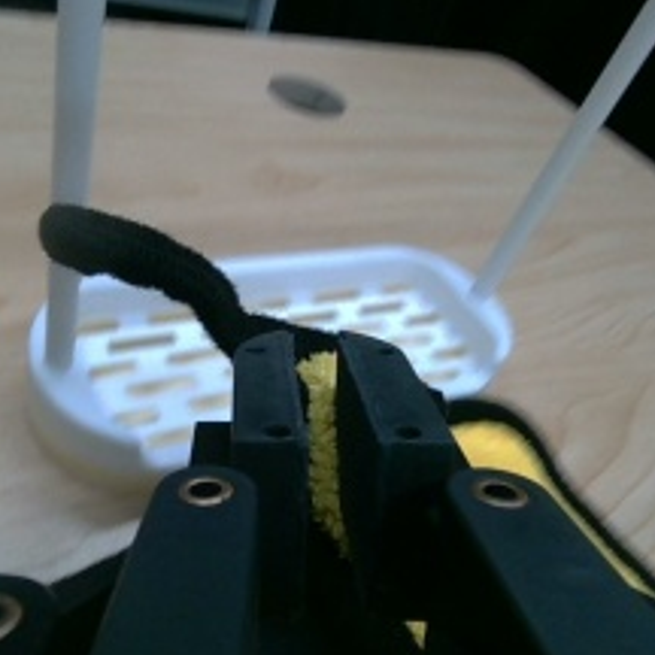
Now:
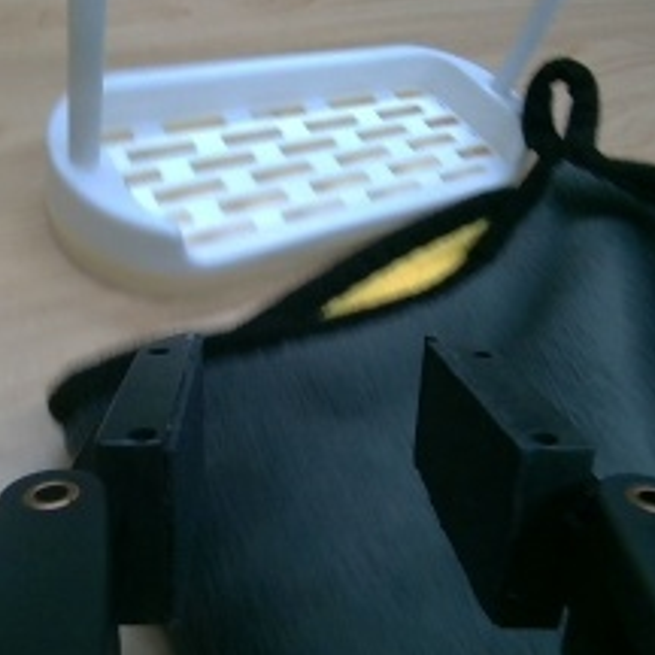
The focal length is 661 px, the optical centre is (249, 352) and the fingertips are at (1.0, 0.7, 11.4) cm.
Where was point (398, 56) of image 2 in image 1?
[384, 259]
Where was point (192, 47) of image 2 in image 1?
[195, 226]
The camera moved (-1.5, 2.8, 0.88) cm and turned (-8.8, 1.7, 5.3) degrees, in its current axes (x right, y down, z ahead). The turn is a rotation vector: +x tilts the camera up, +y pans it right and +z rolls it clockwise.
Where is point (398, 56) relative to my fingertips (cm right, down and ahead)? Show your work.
Match in image 1: (384, 259)
Lens distortion: small
Without the rotation = (384, 259) rotated by (8.8, -1.7, -5.3) degrees = (354, 142)
Parallax in y = 142 − 56 = 86 px
Pixels from centre = 142 − 352 = -210 px
Depth = (focal length × move down − pixels from centre × move ahead) / parallax = (661 × 2.8 − (-210) × 0.88) / 86 = (1850.8 − (-184.8)) / 86 = 2035.6 / 86 = 23.7 cm
Right of the camera = (x − centre x) × depth / focal length = (398 − 249) × 23.7 / 661 = 5.3 cm
Down from the camera = (y − centre y) × depth / focal length = (56 − 352) × 23.7 / 661 = -10.6 cm
From the fingertips = (right, down, depth) − fingertips = (5.3, -10.6, 23.7) − (1.0, 0.7, 11.4) = (4.3, -11.3, 12.3) cm
Is that point where the fingertips would close? no
